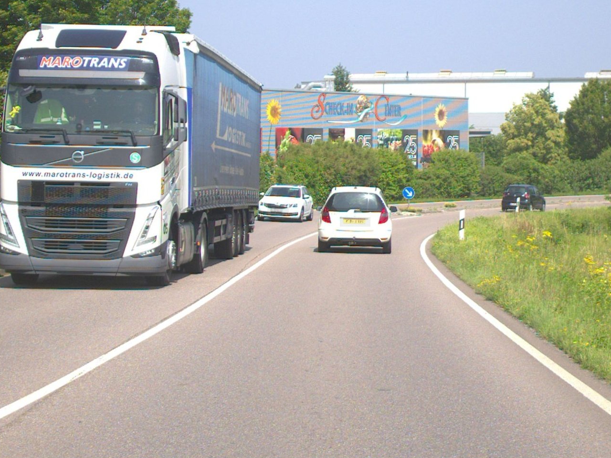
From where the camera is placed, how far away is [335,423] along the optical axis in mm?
10473

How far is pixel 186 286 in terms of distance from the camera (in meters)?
24.8

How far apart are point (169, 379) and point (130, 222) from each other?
37.0ft

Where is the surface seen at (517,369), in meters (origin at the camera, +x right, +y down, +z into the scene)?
(1.78, 1.18, 13.76)

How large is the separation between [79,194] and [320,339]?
28.3 ft

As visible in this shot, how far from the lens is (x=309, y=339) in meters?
16.4

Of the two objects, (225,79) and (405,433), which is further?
(225,79)

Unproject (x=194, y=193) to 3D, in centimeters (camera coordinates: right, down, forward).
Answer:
(-171, -54, 2528)

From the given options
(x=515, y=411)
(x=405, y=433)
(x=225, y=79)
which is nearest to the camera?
(x=405, y=433)

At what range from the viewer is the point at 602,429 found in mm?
10292

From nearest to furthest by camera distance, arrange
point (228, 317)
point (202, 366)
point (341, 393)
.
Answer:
point (341, 393), point (202, 366), point (228, 317)

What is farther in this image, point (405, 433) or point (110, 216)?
point (110, 216)

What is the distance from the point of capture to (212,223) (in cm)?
2850

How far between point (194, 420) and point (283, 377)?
245 cm

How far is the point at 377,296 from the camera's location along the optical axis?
22.6m

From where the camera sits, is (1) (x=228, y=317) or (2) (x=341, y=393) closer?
(2) (x=341, y=393)

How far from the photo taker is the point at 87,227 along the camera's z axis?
24092 mm

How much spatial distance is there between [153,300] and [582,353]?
8.00 metres

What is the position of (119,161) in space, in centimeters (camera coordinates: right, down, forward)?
(-272, -98, 2399)

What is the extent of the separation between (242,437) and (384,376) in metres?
3.53

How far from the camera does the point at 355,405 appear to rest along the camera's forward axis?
11.4 m

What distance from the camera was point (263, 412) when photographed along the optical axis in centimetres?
1112

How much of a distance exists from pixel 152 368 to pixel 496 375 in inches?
112
